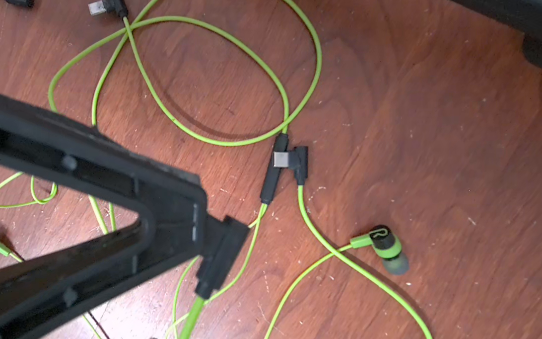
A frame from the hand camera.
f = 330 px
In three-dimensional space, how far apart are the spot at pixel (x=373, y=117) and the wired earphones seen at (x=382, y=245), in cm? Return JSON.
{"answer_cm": 6.2}
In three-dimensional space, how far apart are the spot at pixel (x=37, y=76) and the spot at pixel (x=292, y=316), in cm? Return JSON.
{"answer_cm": 20.3}
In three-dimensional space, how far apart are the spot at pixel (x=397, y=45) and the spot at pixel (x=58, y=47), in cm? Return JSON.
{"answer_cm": 19.3}
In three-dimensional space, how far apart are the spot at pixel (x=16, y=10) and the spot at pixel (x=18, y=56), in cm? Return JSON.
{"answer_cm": 2.8}
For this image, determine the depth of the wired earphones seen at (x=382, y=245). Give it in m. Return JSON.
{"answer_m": 0.186}
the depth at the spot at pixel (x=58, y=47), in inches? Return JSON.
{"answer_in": 7.2}
